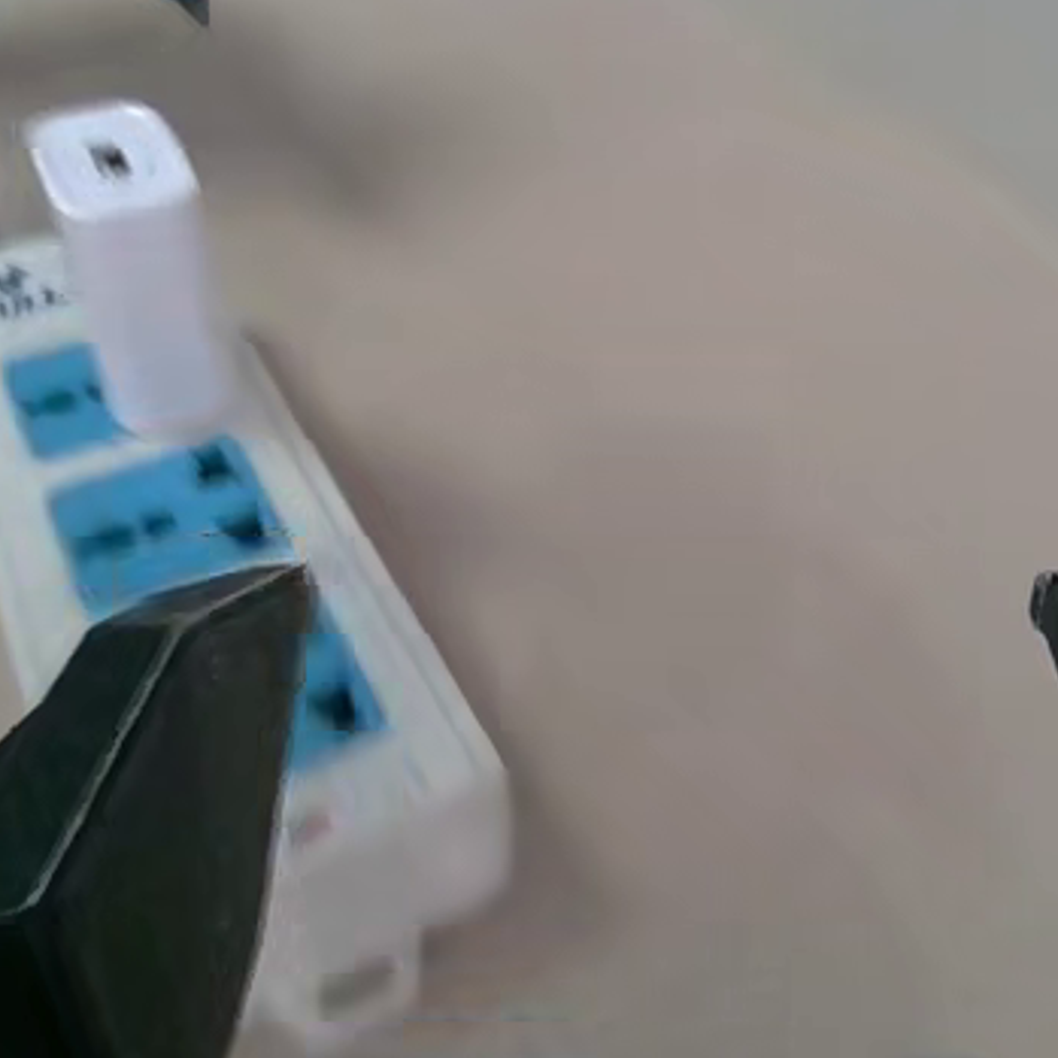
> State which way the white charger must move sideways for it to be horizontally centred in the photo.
right
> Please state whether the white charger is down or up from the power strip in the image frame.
up
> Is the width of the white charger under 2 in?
yep
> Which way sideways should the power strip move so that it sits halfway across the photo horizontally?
right
